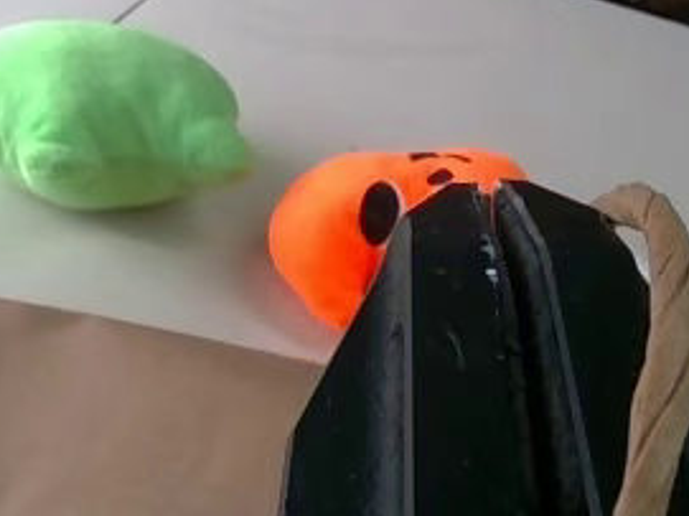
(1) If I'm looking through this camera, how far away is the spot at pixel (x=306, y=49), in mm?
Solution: Its depth is about 485 mm.
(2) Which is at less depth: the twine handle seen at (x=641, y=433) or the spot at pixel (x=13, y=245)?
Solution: The twine handle seen at (x=641, y=433), I think.
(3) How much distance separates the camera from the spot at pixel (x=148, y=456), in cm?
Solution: It's about 26.5 cm away.
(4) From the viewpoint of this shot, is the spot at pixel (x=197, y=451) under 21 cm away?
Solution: No
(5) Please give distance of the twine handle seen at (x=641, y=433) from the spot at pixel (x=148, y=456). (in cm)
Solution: 21.9 cm or so.
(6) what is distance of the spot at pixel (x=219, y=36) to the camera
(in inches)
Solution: Around 18.7 in.
